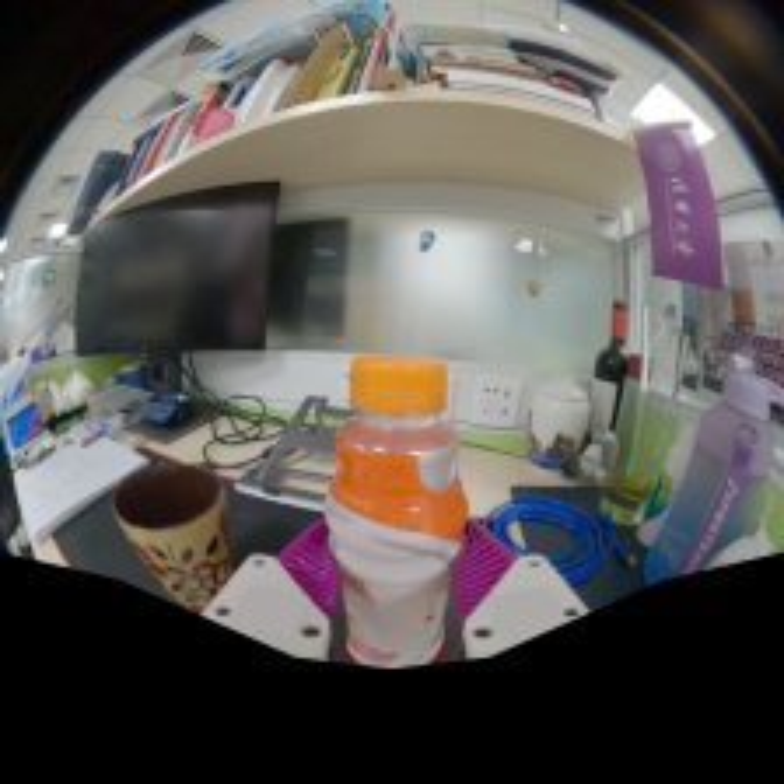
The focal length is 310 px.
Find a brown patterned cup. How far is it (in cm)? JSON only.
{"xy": [190, 505], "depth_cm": 18.8}
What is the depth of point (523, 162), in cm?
32.4
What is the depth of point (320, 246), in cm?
51.2
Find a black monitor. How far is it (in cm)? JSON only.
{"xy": [166, 278], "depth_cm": 42.8}
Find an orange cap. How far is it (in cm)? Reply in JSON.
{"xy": [386, 386], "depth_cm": 9.5}
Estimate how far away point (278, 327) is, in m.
0.562
